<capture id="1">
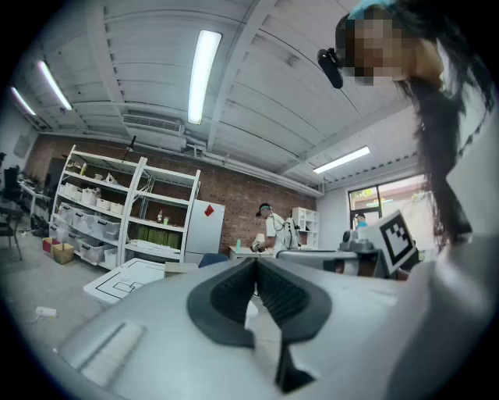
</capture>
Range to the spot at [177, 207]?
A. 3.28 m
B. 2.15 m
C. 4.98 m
B
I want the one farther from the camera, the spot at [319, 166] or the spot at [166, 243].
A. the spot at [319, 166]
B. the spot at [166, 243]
A
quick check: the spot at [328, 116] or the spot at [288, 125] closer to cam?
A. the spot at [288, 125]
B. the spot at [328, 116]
B
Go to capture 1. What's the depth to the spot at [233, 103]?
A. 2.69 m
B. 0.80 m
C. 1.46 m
C
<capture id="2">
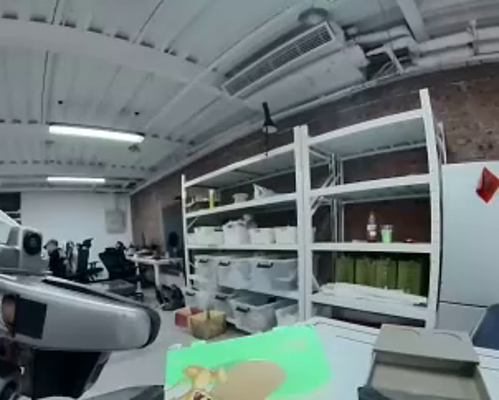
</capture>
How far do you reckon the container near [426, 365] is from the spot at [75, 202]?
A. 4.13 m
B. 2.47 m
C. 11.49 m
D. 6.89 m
D
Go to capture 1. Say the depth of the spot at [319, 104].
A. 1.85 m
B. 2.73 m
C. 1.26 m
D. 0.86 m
C
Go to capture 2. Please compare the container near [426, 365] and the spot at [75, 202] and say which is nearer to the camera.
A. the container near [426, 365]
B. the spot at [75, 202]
A
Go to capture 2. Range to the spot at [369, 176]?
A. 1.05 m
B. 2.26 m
B
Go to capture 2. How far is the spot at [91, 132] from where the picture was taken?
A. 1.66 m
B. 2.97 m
B
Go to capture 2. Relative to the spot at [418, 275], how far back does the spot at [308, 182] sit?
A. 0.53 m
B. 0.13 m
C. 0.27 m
A
